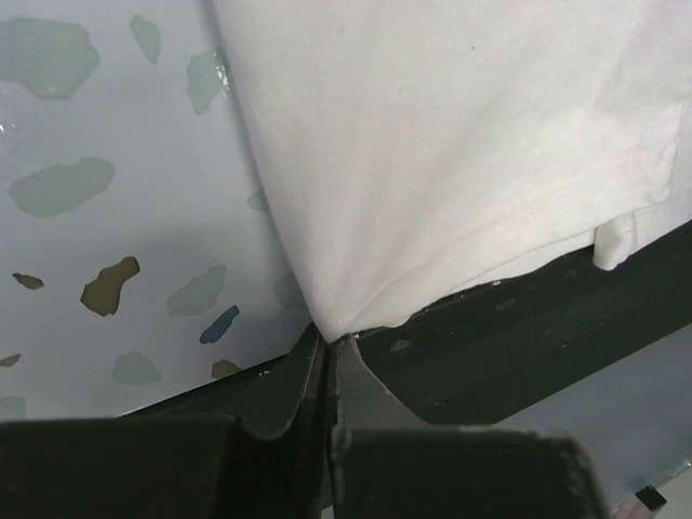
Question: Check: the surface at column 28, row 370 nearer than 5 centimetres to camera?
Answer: no

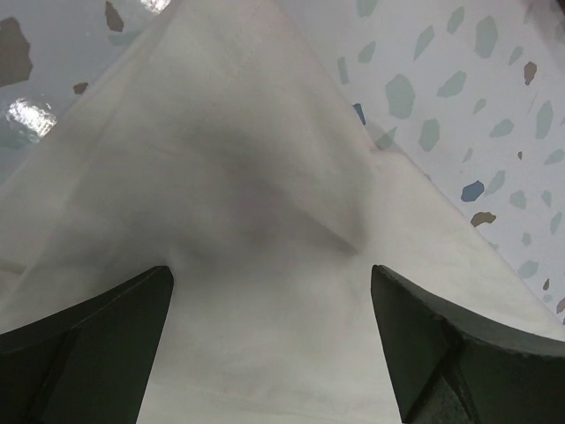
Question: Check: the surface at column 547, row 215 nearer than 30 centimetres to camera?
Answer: yes

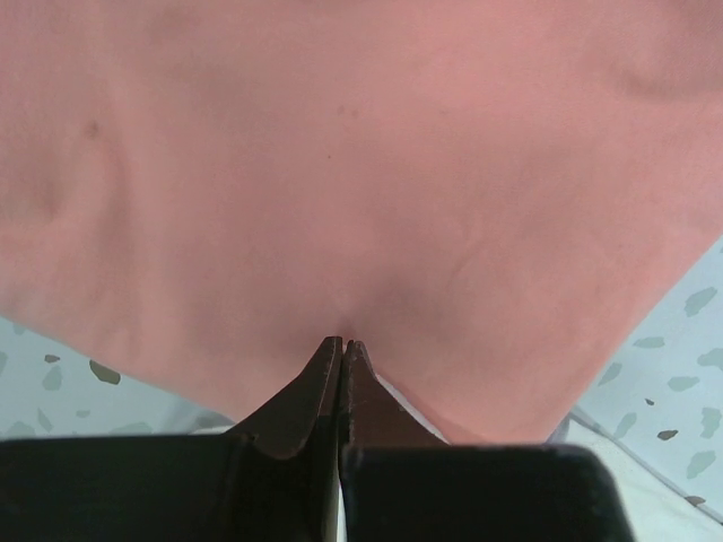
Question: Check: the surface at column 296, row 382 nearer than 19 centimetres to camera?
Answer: yes

